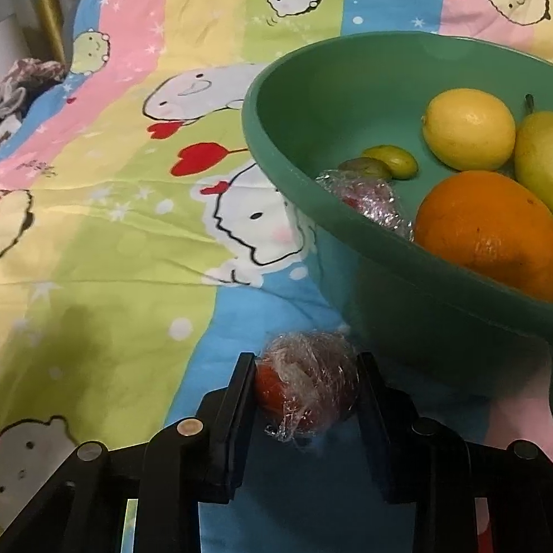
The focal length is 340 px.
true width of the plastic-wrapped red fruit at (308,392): 3.1 cm.
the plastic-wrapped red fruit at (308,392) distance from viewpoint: 9.4 cm.
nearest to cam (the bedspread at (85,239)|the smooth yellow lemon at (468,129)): The smooth yellow lemon.
